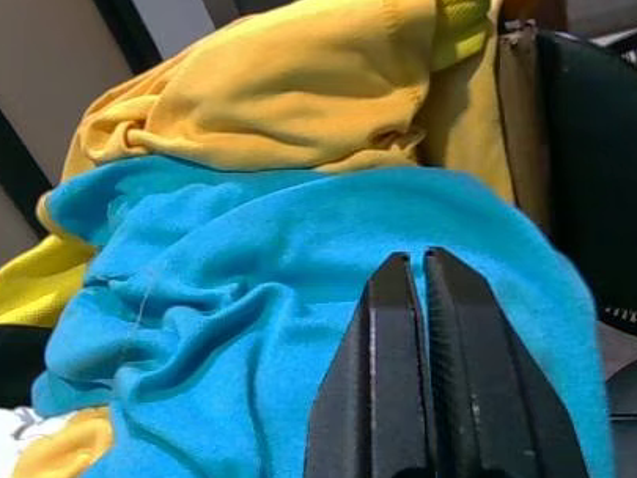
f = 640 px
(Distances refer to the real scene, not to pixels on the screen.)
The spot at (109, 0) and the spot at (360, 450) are 112 centimeters apart.
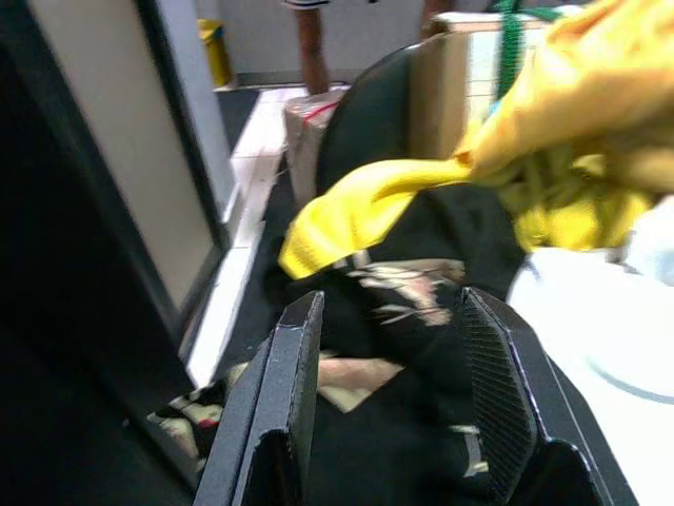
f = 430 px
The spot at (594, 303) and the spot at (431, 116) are 18 centimeters apart.
